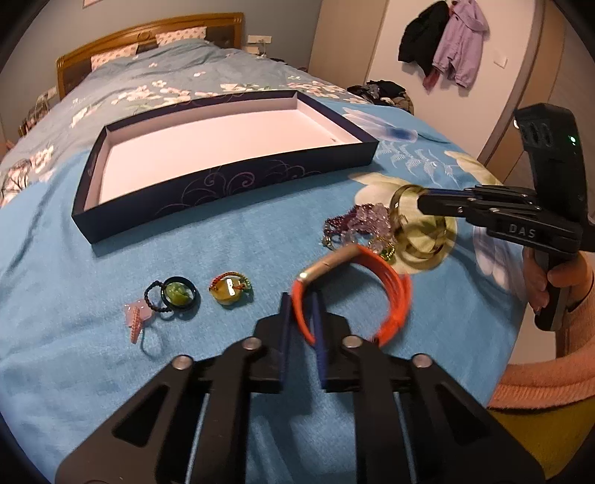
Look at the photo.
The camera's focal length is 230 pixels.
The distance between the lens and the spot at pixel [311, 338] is 117mm.
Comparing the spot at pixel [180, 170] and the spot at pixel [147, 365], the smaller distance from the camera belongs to the spot at pixel [147, 365].
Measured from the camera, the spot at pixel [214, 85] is 698mm away.
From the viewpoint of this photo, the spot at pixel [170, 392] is 50mm away.
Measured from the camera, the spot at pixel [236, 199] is 184mm away.
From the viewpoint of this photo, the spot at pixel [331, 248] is 167mm away.
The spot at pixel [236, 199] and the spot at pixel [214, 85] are 820mm apart.
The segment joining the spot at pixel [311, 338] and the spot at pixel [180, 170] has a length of 191mm.
